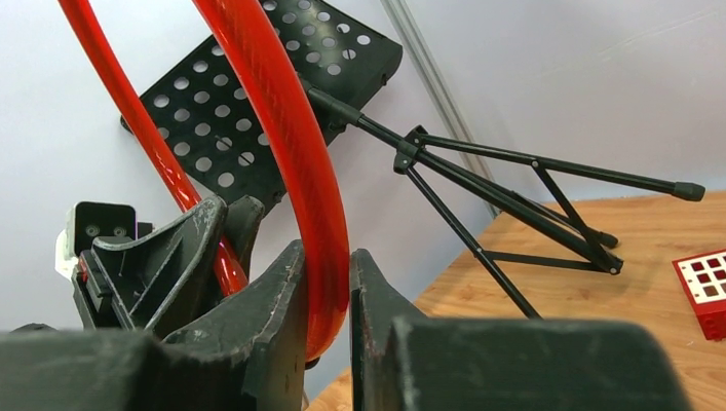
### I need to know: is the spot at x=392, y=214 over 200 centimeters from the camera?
no

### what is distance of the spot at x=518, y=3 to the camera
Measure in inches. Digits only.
28.0

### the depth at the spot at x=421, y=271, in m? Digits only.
0.871

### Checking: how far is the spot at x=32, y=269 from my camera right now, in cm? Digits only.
57.0

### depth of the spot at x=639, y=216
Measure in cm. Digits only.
66.9

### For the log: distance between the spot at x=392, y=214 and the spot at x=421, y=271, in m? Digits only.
0.128

